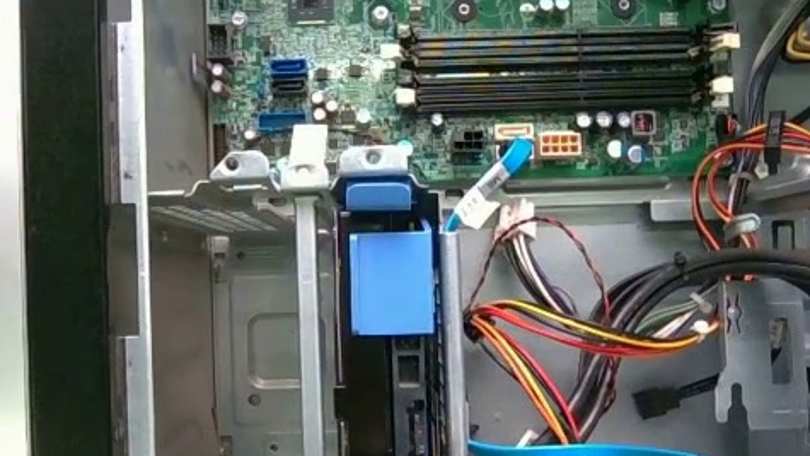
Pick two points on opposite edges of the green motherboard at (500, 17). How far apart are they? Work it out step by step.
True size ≈ 24.7 cm
Opposite edges: (208, 17), (729, 17)
Size in the image = 729 - 208 = 521 px
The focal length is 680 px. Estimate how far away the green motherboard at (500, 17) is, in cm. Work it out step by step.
Depth = focal length × true size / size in the image = 680 × 24.7 / 521 = 32.2 cm
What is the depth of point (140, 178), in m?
0.165
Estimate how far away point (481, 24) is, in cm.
31.9
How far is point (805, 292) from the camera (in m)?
0.270
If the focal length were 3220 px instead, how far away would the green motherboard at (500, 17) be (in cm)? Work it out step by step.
Depth = focal length × true size / size in the image = 3220 × 24.7 / 521 = 152.7 cm
